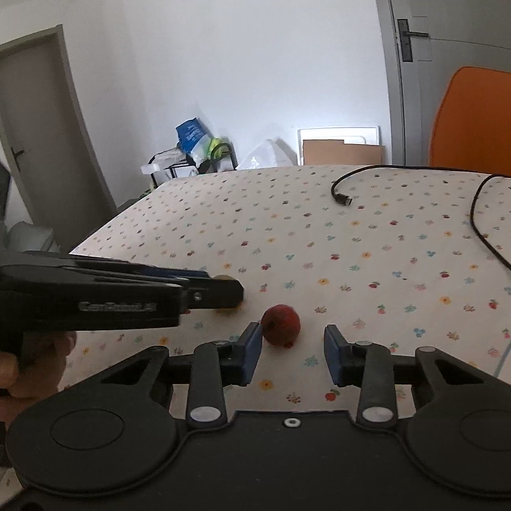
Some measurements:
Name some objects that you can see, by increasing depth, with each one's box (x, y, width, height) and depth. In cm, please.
1. dark red ball: [261, 304, 40, 44], 16.2 cm
2. white plastic bag: [238, 139, 56, 31], 146.5 cm
3. brown cardboard box: [303, 140, 81, 25], 151.1 cm
4. blue plastic package: [176, 118, 36, 50], 161.3 cm

